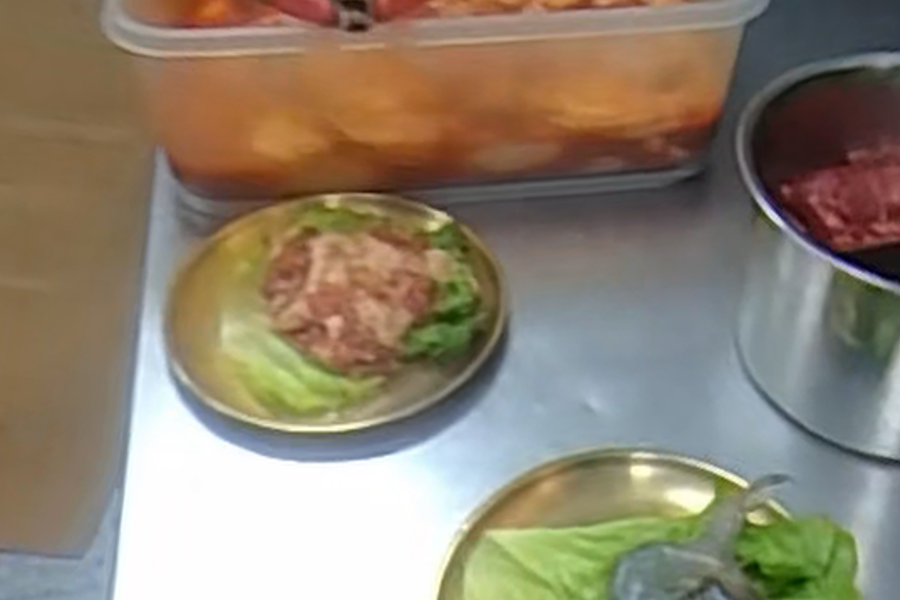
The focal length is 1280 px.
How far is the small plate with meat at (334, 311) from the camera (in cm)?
64.0
